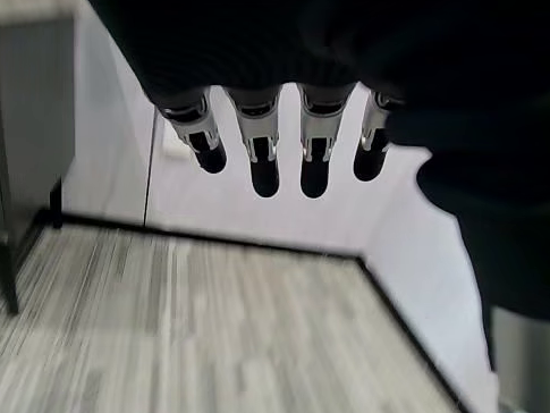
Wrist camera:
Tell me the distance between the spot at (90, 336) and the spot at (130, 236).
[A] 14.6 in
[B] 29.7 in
[A] 14.6 in
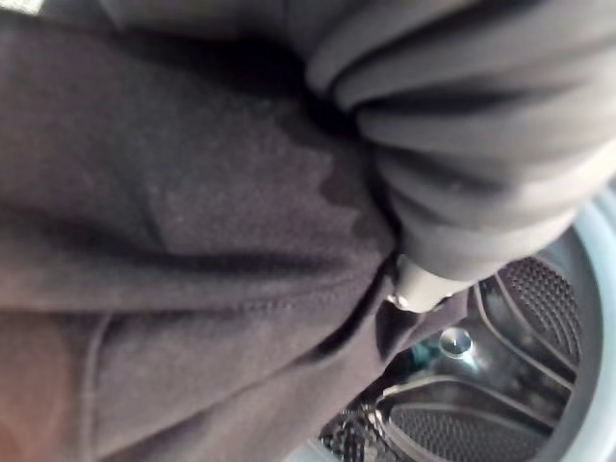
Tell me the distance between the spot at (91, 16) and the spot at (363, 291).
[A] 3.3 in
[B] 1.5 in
[A] 3.3 in
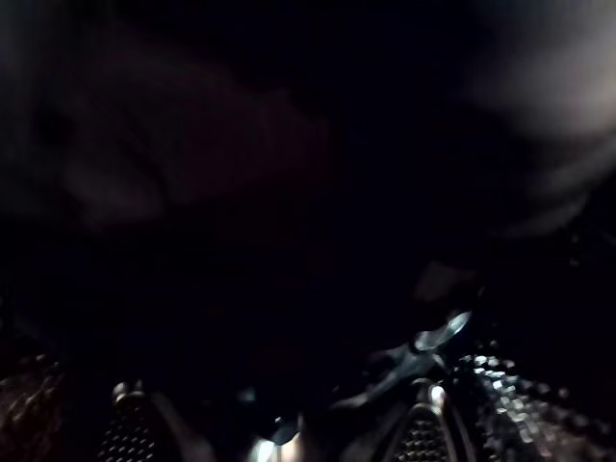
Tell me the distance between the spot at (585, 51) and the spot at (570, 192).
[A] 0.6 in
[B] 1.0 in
[B] 1.0 in
